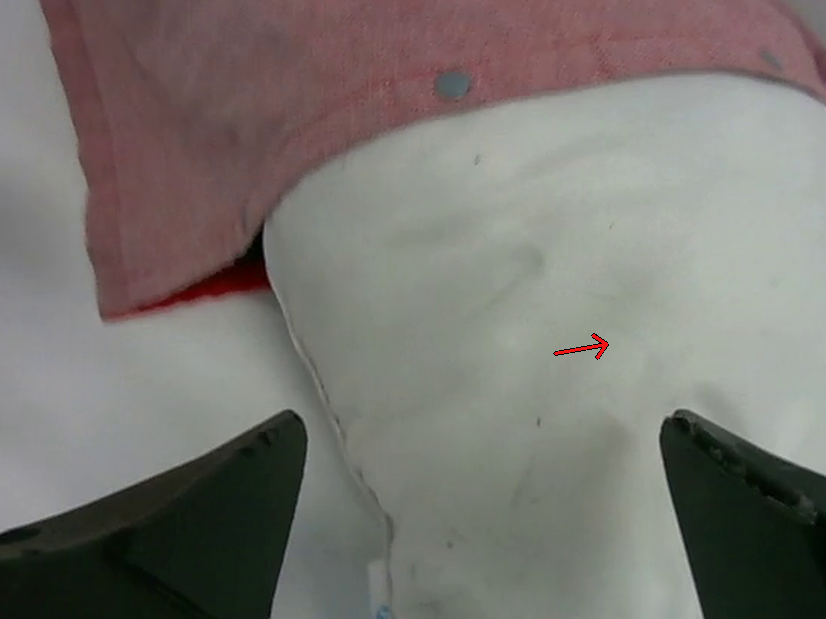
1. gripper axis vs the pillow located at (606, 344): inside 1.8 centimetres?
no
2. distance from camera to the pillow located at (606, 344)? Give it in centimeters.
18.6
